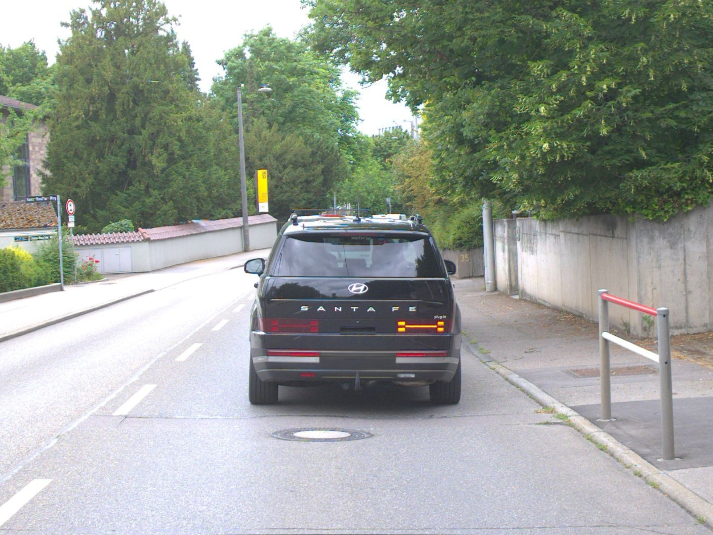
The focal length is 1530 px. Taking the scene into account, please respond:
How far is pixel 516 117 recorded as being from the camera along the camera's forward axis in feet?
64.7

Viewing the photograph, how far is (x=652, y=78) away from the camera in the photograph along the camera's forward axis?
18537mm

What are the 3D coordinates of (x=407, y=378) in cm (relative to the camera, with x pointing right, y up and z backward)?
(42, -91, -1260)

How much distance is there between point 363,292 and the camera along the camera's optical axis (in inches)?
487

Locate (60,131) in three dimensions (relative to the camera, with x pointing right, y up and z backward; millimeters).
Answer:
(-14374, 6564, -73884)

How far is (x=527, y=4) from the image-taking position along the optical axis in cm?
1967

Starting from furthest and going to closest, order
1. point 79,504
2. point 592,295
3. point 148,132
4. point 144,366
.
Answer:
point 148,132 > point 592,295 > point 144,366 > point 79,504

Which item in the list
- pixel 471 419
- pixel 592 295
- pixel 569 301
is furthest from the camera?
pixel 569 301

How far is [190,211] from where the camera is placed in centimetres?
7308

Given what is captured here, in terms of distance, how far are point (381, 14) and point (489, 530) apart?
51.1 feet

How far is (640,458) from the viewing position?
10.4 meters

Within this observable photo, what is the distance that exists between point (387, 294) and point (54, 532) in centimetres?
491

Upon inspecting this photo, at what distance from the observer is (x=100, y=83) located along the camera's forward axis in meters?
73.4

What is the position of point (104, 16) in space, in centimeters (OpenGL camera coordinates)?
(-1222, 1209, -7396)

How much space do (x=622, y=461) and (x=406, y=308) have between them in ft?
8.92

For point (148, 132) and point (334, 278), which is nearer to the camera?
point (334, 278)

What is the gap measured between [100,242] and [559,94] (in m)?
47.8

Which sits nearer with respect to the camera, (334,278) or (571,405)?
(334,278)

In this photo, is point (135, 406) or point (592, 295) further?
point (592, 295)

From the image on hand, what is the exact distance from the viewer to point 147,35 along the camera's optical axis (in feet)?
245

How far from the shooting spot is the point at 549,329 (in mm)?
22396

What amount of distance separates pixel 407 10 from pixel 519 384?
5.96 meters

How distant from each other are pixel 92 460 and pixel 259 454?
46.0 inches
